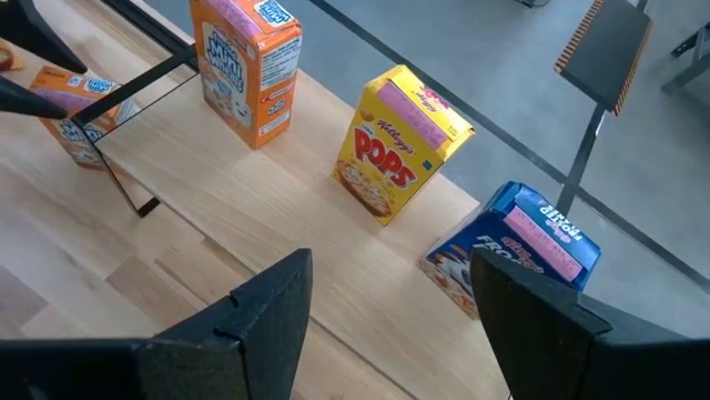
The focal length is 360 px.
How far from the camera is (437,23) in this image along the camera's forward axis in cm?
218.9

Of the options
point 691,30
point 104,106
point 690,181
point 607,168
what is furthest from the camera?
point 691,30

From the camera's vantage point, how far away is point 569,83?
7.539ft

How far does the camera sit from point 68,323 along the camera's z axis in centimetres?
35.6

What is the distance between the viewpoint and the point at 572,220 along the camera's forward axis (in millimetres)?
1788

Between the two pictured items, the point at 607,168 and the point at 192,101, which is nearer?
the point at 192,101

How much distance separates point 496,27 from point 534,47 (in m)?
0.29

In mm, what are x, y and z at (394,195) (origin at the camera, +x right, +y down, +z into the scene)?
(26, -4, 290)

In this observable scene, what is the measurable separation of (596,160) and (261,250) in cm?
226.7

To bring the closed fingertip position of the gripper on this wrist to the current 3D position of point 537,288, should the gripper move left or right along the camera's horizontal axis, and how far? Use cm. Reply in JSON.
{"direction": "right", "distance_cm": 2.7}

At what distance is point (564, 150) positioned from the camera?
200.1 cm

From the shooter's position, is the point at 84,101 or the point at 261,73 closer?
the point at 261,73

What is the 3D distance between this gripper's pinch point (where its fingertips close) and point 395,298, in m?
0.21

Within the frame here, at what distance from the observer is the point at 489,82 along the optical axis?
6.830 feet

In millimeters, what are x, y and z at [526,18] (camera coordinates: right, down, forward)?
(1157, -1277, 2507)

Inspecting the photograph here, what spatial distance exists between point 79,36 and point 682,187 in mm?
2874

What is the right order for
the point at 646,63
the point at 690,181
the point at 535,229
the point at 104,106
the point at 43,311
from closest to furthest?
1. the point at 535,229
2. the point at 104,106
3. the point at 43,311
4. the point at 690,181
5. the point at 646,63

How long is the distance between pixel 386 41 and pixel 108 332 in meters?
1.96

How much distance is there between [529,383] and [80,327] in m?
0.43

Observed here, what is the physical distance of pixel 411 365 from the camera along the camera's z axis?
28.8cm

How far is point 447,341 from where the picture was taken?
30.4cm

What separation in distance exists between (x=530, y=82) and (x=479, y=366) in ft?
7.47

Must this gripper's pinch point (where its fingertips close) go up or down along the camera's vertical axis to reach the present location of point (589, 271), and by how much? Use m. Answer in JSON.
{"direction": "down", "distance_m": 0.025}

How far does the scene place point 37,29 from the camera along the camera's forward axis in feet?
1.04

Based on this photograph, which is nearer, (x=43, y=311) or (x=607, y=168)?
(x=43, y=311)

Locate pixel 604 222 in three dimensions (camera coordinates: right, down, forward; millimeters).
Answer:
(1250, 116, 1840)

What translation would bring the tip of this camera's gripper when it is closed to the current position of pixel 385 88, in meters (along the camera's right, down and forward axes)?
(0.005, -0.092, 0.128)
